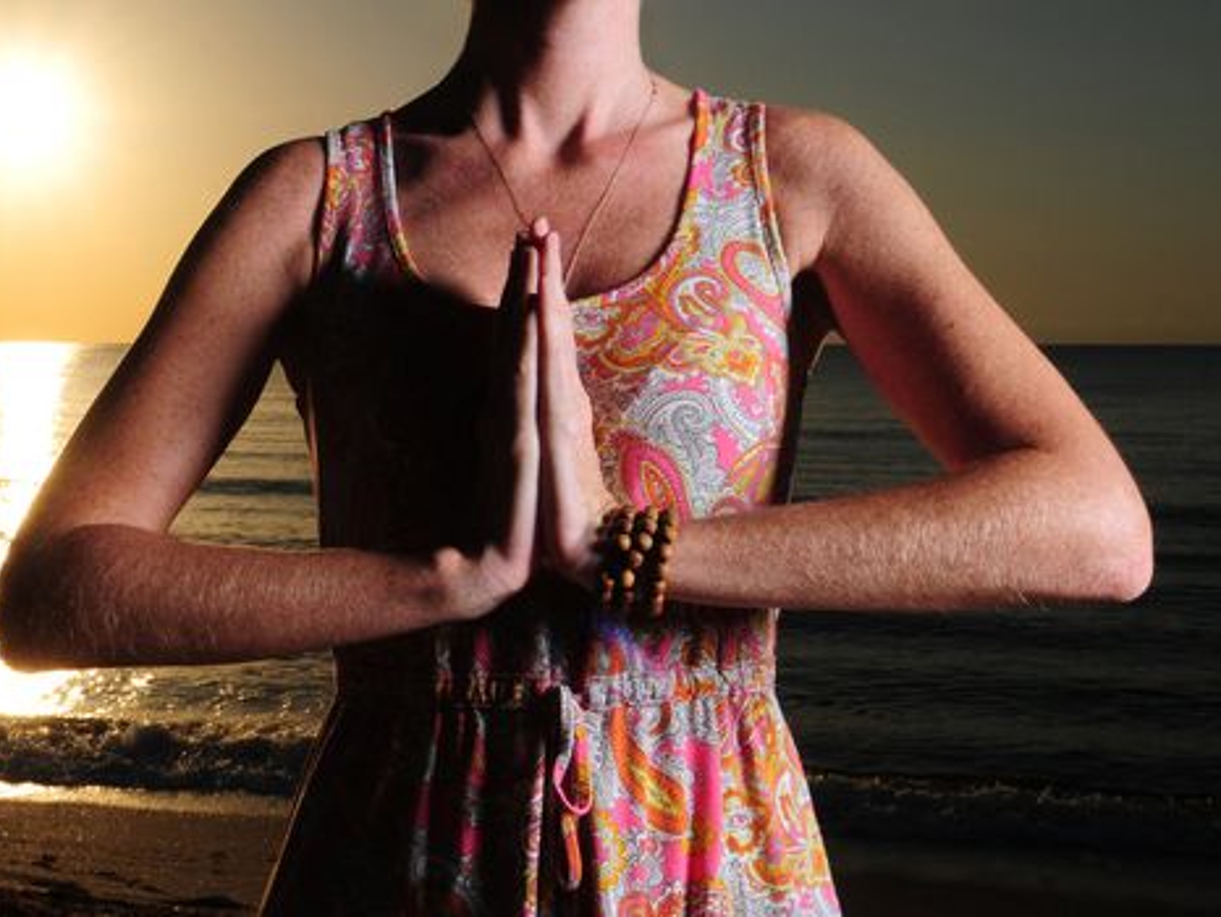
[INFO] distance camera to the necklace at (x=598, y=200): 1.55 meters.
